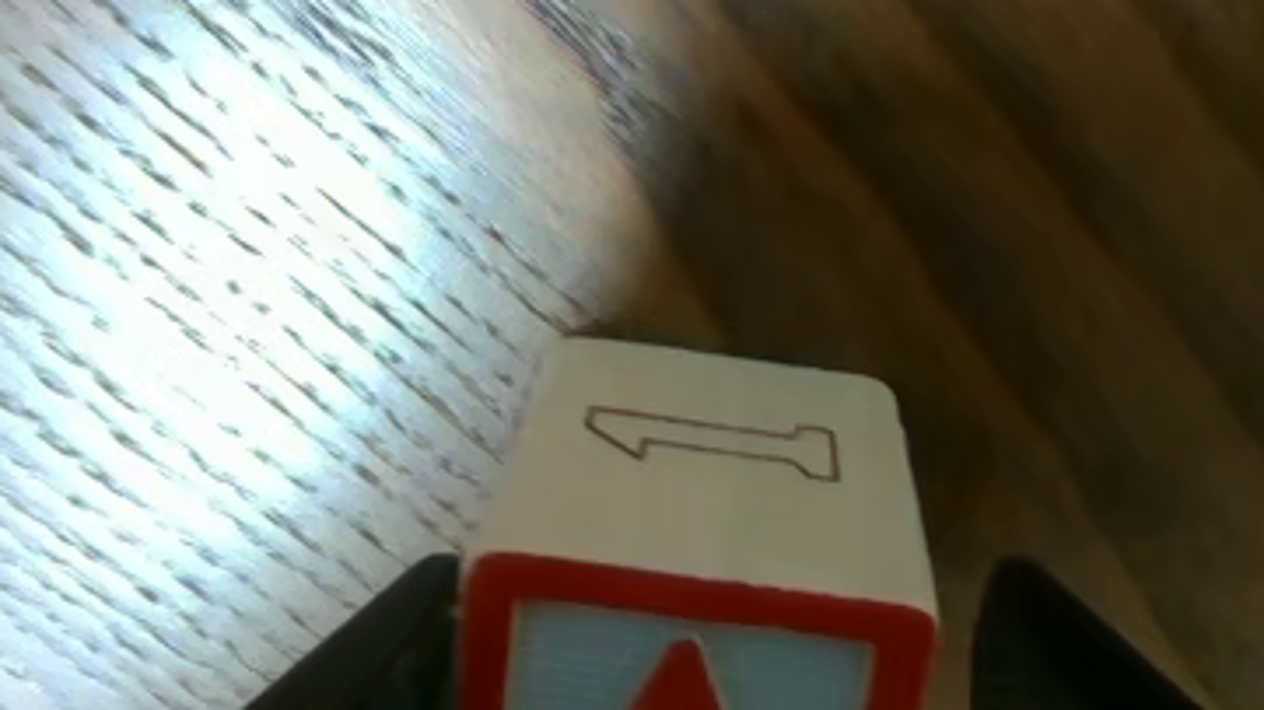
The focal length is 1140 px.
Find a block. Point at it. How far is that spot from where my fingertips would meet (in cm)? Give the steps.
Where the fingertips would meet: at (707, 616), depth ~ 9.5 cm
Block: at (698, 592), depth ~ 7.1 cm
Ahead = object depth - fingertip depth = 7.1 - 9.5 = -2.4 cm
Right of the fingertips ~ 0.0 cm
Down from the fingertips ~ -1.0 cm
Straight-line distance = sqrt(ahead**2 + right**2 + down**2) = sqrt((-2.4)**2 + 0.0**2 + (-1.0)**2) = 2.6 cm
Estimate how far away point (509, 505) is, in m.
0.08
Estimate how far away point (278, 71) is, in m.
0.09
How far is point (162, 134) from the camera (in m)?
0.09
